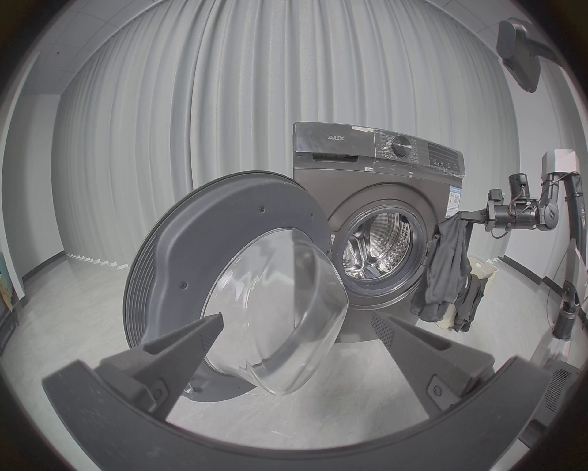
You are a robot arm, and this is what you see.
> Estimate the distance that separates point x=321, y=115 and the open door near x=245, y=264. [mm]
946
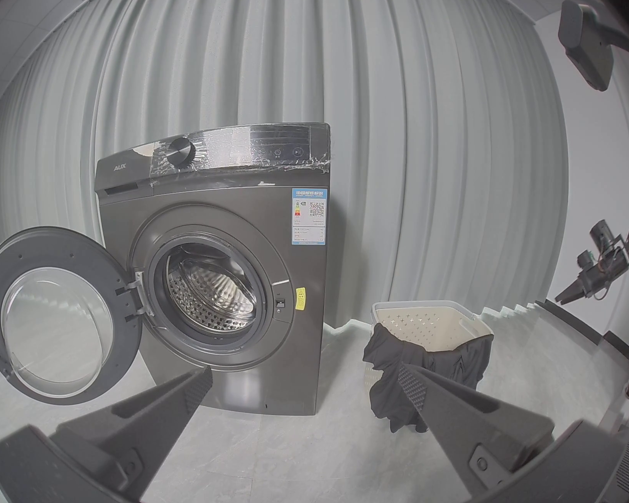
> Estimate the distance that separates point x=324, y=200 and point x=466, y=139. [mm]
1058
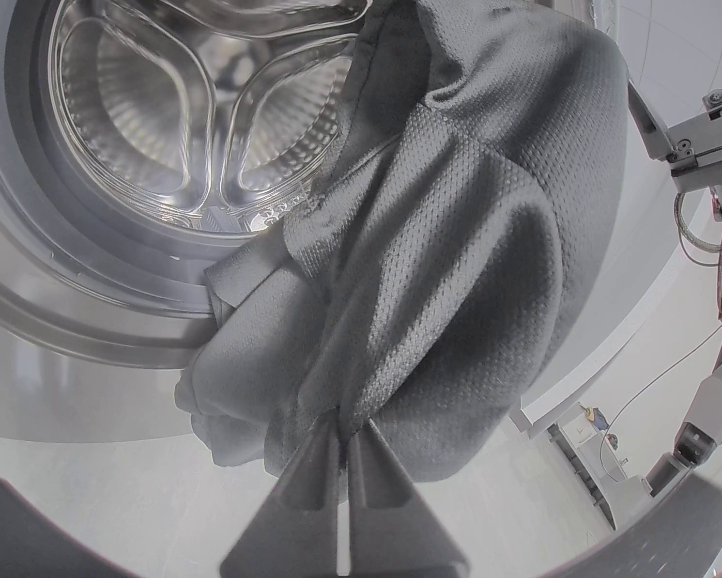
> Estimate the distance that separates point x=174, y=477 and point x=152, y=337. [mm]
291
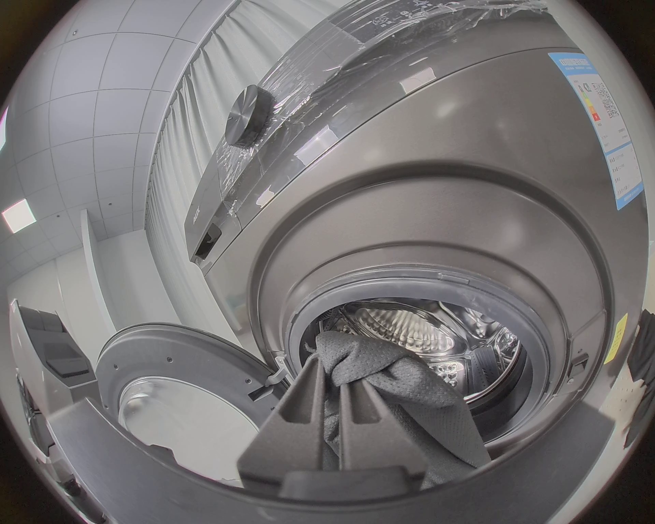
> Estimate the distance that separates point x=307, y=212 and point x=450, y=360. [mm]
569
